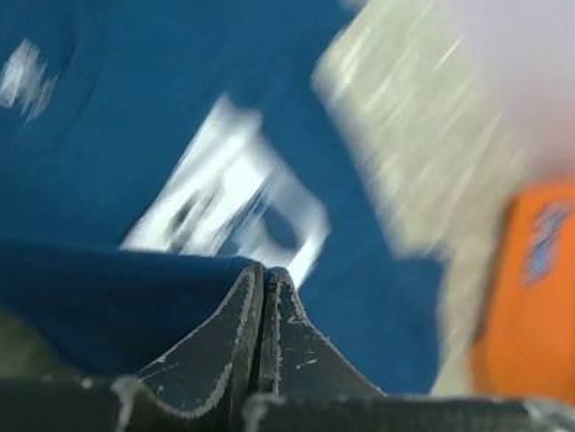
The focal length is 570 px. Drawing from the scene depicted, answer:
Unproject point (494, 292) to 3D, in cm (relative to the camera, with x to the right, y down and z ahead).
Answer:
(29.7, 11.0, 81.7)

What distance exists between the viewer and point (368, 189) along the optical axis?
600mm

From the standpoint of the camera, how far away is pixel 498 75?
816mm

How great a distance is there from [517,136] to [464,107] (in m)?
0.179

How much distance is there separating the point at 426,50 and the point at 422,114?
0.280 ft

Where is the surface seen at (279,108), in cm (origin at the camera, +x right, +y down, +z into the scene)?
(-0.7, -9.5, 50.9)

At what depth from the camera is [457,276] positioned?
2.428 feet

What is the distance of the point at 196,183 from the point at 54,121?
0.380 ft

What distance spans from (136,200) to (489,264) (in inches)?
22.73

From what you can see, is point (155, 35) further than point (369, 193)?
No

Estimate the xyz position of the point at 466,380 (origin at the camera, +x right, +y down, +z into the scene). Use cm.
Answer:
(23.4, 21.5, 74.3)

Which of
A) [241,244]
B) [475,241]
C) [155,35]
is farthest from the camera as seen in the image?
[475,241]

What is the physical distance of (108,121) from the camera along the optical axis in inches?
15.15

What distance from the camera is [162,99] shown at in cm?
41.9

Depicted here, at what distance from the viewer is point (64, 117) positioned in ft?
1.187

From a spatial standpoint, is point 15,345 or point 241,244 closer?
point 15,345

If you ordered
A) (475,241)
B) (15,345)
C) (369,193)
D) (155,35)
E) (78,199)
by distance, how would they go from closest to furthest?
(15,345)
(78,199)
(155,35)
(369,193)
(475,241)

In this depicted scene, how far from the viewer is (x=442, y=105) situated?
0.732 meters

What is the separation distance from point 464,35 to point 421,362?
444 millimetres

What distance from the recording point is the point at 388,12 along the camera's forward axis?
649 mm

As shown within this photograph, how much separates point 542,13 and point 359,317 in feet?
1.486

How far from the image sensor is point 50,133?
1.164ft
